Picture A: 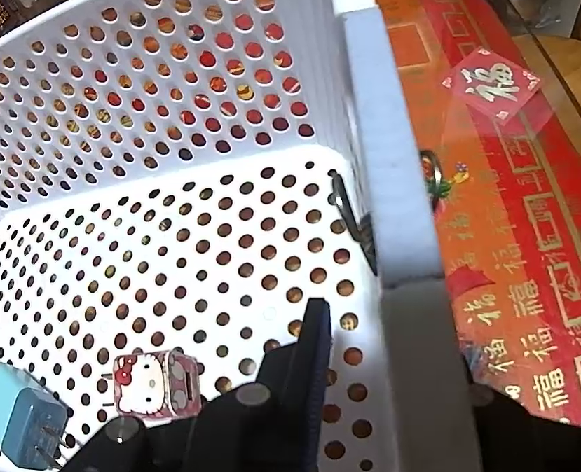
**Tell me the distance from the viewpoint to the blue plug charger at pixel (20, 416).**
6.7 inches

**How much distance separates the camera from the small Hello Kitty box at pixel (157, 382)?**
6.3 inches

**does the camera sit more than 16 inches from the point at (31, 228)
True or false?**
False

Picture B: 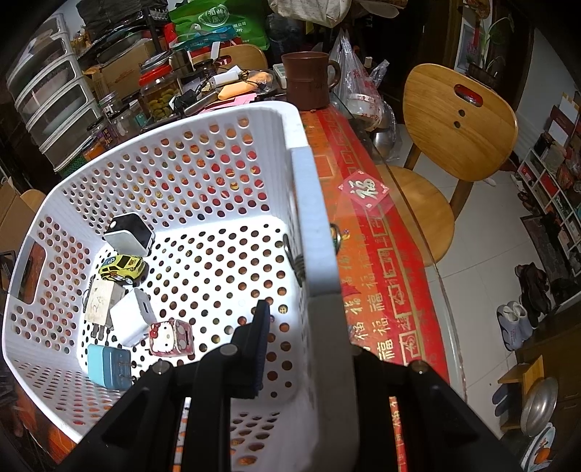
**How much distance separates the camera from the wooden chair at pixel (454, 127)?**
19.4 inches

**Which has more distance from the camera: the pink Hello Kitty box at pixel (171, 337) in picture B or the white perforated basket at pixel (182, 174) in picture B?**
The white perforated basket

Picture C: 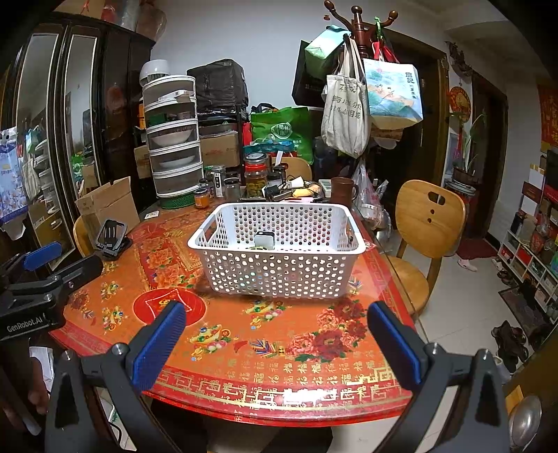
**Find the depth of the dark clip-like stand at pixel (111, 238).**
21.5 inches

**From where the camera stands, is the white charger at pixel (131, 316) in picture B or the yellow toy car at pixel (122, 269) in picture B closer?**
The white charger

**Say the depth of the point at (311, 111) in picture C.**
50.3 inches

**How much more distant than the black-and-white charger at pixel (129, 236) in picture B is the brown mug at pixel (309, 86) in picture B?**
5.5 inches

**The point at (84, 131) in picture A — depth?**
8.7 inches

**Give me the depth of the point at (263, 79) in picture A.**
7.7 inches

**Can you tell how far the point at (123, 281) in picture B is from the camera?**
7.6 inches

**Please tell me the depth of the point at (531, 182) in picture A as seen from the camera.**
7.8 inches

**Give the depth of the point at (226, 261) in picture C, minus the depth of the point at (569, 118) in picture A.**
6.1 inches

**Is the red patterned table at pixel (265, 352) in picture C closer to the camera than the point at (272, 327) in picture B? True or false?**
False

